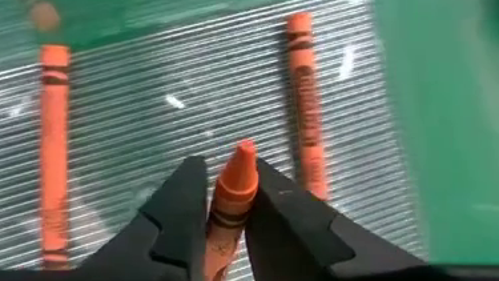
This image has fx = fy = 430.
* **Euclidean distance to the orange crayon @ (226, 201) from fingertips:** 0.8 inches
